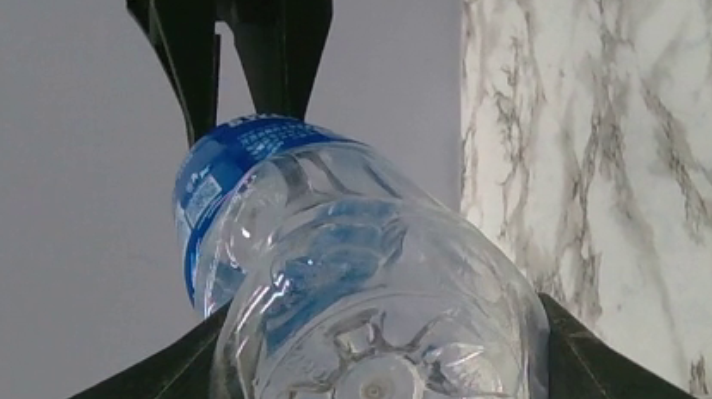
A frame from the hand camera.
Operator: Split the photo with one vertical cut so the blue cap near (219, 162) and the bottle near (379, 377) land in different parts: is the bottle near (379, 377) in the right or left part?
Robot: right
Operator: After flipping this image so top swaps with bottom, is the blue cap near (219, 162) on the right or left?
Robot: left
